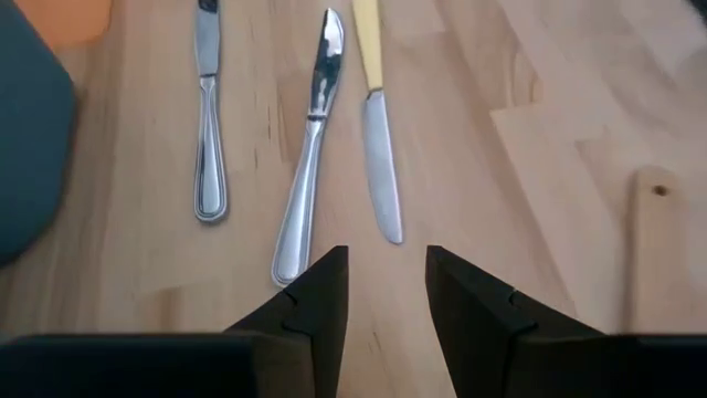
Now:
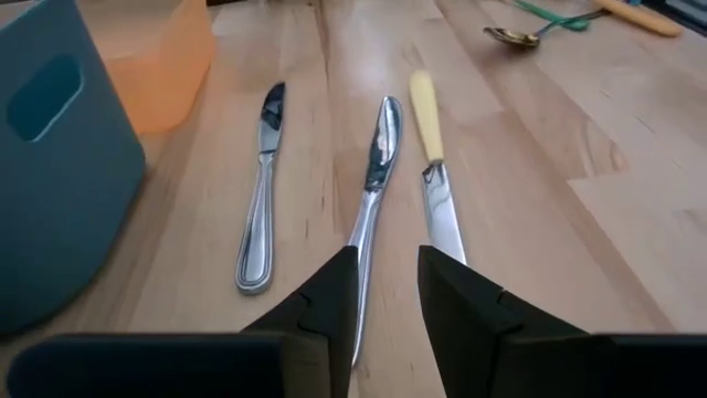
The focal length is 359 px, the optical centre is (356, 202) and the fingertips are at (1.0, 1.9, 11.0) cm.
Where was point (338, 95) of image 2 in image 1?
[279, 7]
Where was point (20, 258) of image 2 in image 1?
out of view
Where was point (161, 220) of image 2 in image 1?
[108, 150]
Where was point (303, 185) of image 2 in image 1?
[248, 112]
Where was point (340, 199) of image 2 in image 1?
[286, 127]
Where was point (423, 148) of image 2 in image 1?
[364, 73]
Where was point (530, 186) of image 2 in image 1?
[458, 116]
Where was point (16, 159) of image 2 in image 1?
out of view
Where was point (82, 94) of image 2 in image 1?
out of view
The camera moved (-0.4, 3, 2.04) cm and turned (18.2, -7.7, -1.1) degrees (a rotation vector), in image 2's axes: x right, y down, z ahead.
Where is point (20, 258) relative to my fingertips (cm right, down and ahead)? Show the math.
Same point in image 1: out of view, so can't triangulate
Estimated depth ~ 16.2 cm
Right of the camera ~ -15.4 cm
Down from the camera ~ 2.6 cm
Offset = (right, down, depth) - fingertips = (-15.4, 2.6, 16.2) - (1.0, 1.9, 11.0) = (-16.4, 0.7, 5.2) cm
Is that point where the fingertips would close? no
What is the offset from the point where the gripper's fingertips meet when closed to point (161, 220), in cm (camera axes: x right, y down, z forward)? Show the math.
Same point in image 1: (108, 150)
Lens distortion: small
Corrected for the turn = (108, 150) rotated by (-18.2, 7.7, 1.1) degrees = (173, 261)
Shift in y = 261 - 220 = 41 px
Pixels from centre = 261 - 202 = 59 px
Depth = (focal length * move down - pixels from centre * move ahead) / shift = (359 * 3 - 59 * 2.04) / 41 = (1077 - 120.36) / 41 = 956.64 / 41 = 23.3 cm
Right of the camera = (x - centre x) * depth / focal length = (161 - 356) * 23.3 / 359 = -12.7 cm
Down from the camera = (y - centre y) * depth / focal length = (220 - 202) * 23.3 / 359 = 1.2 cm
Offset = (right, down, depth) - fingertips = (-12.7, 1.2, 23.3) - (1.0, 1.9, 11.0) = (-13.7, -0.7, 12.3) cm
Is that point where the fingertips would close? no
